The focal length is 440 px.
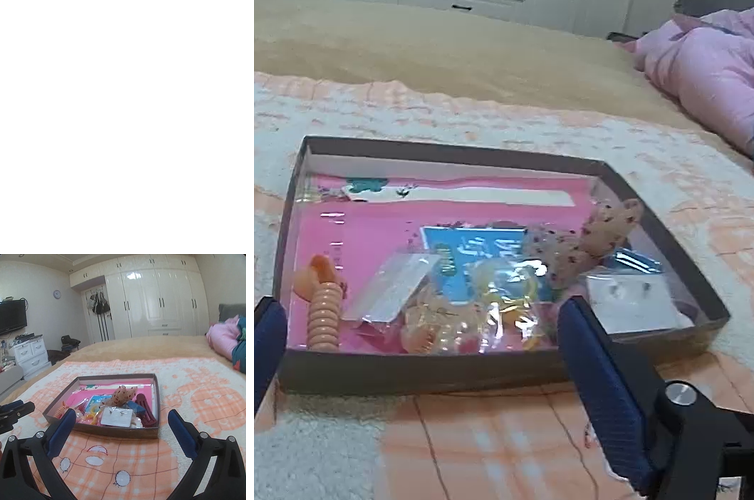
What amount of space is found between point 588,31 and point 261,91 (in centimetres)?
266.3

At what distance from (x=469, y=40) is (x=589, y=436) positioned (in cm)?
105.3

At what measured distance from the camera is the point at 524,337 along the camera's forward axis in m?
0.263

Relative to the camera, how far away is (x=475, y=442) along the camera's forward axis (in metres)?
0.208

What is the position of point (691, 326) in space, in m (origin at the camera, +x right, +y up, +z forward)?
(0.132, -0.055, 0.285)

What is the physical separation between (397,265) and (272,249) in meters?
0.091

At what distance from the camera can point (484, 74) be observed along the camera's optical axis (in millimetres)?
775

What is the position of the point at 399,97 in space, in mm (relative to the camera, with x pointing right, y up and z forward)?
(-135, 201, 541)

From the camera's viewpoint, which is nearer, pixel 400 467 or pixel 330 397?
pixel 400 467

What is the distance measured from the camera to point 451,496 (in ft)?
0.584

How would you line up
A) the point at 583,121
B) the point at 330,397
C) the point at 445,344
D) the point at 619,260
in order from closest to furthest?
the point at 330,397 < the point at 445,344 < the point at 619,260 < the point at 583,121

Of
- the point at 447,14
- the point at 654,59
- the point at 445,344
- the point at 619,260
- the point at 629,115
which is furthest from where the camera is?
the point at 447,14

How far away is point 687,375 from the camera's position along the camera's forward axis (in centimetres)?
28.3

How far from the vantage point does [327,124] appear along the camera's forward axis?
1.432ft

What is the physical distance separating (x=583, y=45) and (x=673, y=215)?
1.249 m

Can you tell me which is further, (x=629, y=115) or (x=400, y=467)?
(x=629, y=115)

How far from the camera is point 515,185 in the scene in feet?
1.378

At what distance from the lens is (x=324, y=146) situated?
34.2 cm

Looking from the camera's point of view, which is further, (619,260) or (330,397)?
(619,260)

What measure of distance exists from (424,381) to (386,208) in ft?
0.569

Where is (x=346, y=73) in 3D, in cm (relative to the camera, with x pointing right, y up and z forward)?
(-23.4, 26.8, 59.9)

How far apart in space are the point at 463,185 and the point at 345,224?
124mm

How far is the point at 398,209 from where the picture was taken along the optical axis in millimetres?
348
